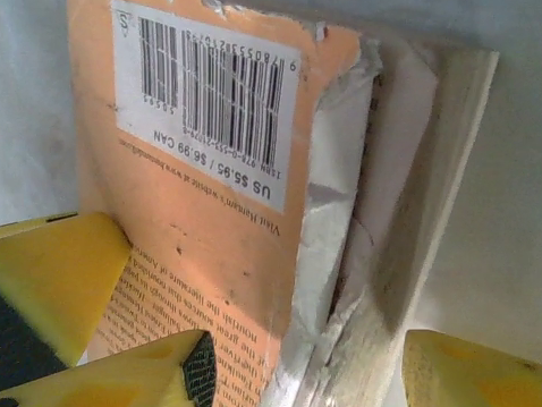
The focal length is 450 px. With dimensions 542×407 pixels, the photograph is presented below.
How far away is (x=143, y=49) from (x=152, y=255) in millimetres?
52

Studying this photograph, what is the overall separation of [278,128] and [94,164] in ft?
0.229

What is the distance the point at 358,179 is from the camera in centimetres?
7.1

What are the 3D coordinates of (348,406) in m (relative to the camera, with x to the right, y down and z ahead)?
(0.016, 0.043, 0.094)

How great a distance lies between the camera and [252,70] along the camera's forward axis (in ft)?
0.276

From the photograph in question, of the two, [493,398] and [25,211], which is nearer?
[493,398]

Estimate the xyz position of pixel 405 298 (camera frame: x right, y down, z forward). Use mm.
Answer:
(27, 19, 88)

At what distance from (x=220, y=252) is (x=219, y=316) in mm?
18

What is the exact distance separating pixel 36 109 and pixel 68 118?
0.079 feet

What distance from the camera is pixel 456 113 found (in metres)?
0.071

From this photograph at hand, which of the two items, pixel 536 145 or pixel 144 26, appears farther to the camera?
pixel 144 26

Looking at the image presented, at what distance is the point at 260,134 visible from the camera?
87mm

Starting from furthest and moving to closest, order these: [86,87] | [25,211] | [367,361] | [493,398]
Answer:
[25,211]
[86,87]
[367,361]
[493,398]

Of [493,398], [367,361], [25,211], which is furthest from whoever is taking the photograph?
[25,211]

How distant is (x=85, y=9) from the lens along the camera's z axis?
0.113 meters

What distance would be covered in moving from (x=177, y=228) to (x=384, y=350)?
0.056 m

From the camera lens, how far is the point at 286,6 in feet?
0.320

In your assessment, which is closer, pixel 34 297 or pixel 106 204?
pixel 34 297

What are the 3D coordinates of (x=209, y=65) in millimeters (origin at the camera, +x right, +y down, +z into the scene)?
(-13, -28, 91)

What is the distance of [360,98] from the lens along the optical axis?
0.217 ft

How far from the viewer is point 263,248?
0.094 m

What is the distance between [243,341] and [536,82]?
0.082 meters

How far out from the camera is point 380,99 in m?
0.067
